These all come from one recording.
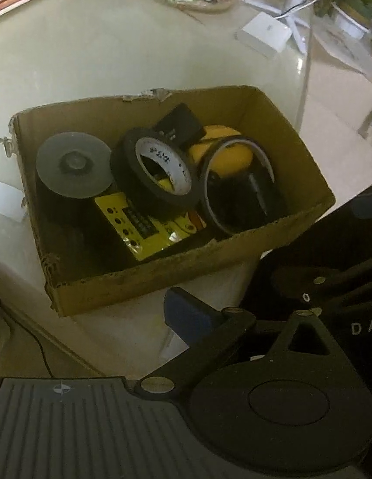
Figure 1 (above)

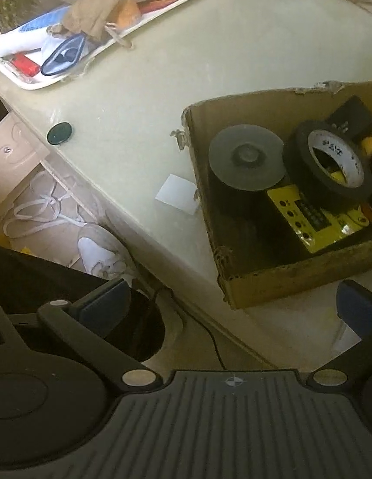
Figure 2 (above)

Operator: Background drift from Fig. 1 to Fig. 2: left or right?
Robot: Right.
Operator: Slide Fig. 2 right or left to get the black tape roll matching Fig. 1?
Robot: Left.
